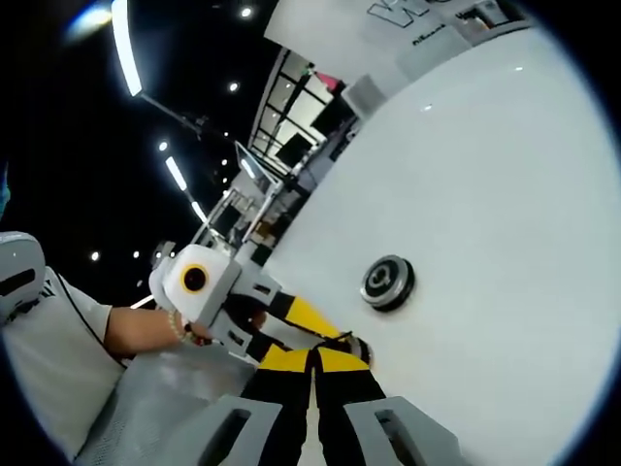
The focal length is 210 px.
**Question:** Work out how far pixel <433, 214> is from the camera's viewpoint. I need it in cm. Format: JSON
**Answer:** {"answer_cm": 16.1}

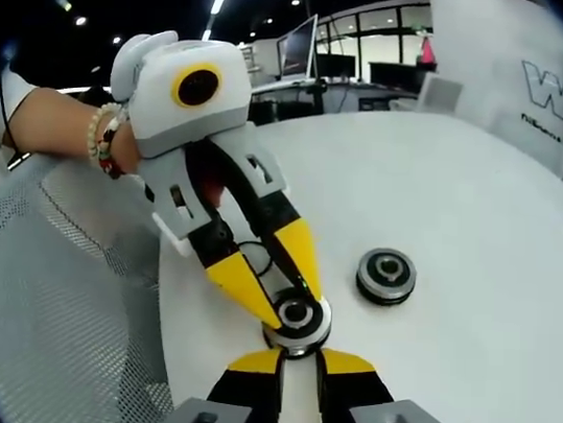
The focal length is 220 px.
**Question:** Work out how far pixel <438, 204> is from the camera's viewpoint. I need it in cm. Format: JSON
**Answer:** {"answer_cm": 21.3}

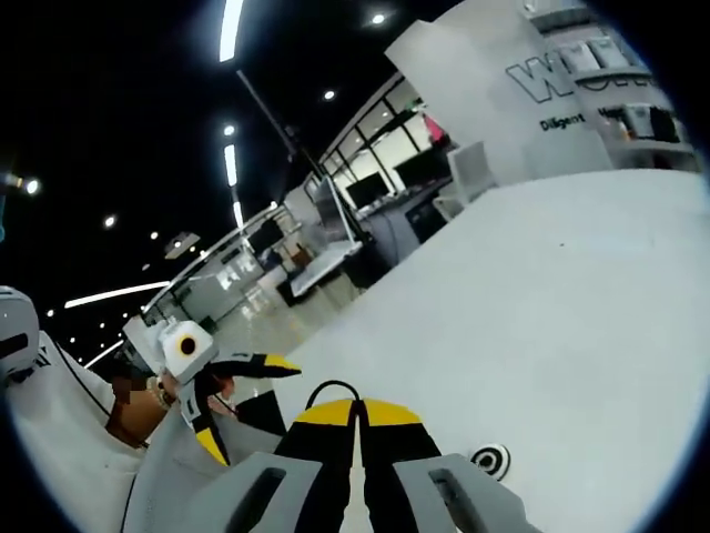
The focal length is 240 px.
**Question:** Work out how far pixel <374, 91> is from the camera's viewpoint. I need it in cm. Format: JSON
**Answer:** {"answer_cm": 267.6}

